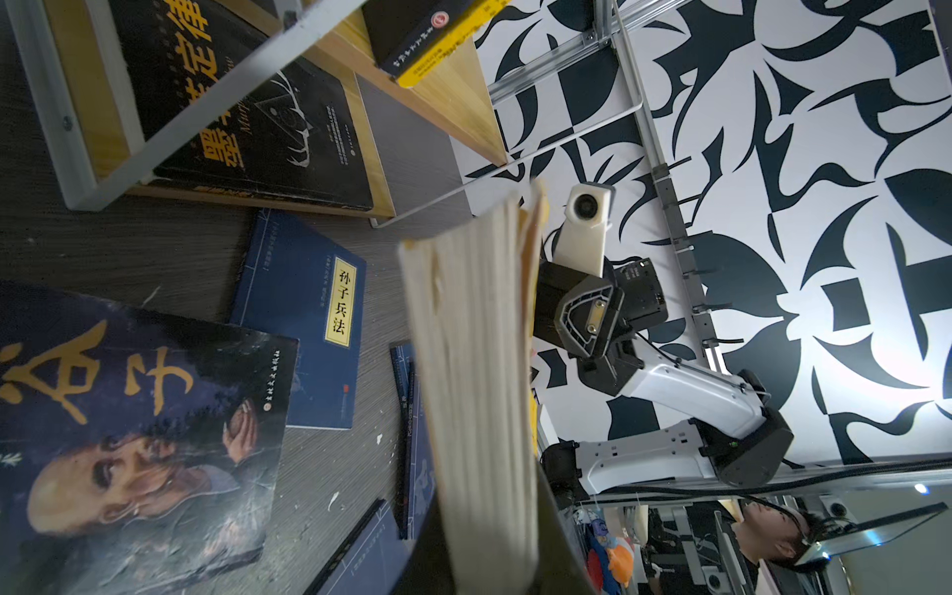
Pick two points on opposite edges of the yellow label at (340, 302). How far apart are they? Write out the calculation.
True size ≈ 9.0 cm
Edges: (336, 344), (345, 261)
Size in pixels = √((345 - 336)² + (344 - 261)²) = 83 px
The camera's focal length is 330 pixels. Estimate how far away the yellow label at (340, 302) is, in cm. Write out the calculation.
Depth = focal length × true size / size in pixels = 330 × 9.0 / 83 = 35.8 cm
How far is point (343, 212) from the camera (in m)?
0.38
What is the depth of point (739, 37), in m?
0.68
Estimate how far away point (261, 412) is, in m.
0.25
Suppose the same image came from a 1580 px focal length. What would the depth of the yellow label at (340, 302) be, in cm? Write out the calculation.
Depth = focal length × true size / size in pixels = 1580 × 9.0 / 83 = 171.3 cm
